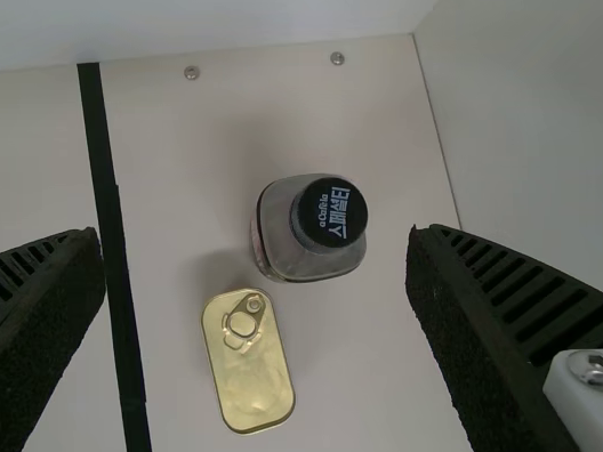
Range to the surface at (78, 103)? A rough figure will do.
Its depth is about 38 cm.

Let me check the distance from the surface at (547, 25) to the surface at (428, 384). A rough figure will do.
Just about 29 cm.

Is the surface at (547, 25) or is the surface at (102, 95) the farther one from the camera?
Farther: the surface at (102, 95)

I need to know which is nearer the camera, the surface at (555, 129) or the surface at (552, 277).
It looks like the surface at (552, 277) is nearer.

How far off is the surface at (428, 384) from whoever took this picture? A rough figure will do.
Roughly 40 cm from the viewpoint.

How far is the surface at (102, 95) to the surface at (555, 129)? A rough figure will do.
Straight line: 36 cm.

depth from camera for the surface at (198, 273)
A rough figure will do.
About 38 cm from the camera.

